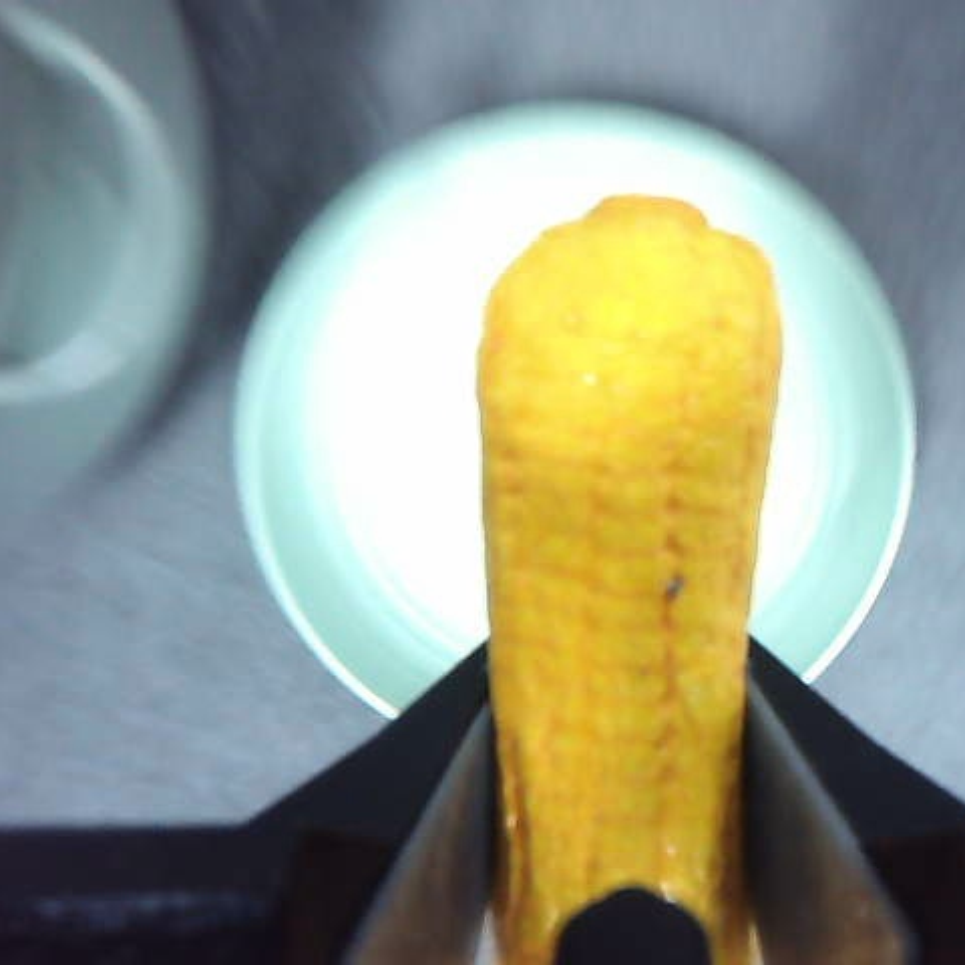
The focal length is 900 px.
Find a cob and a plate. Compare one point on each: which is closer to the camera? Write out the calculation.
Cob: at (628, 584), depth ≈ 9.2 cm
Plate: at (304, 445), depth ≈ 28.0 cm
Depths: 9.2 < 28.0
Closer: cob
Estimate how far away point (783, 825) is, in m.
0.098
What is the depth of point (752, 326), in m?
0.094
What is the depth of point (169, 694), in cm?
30.9
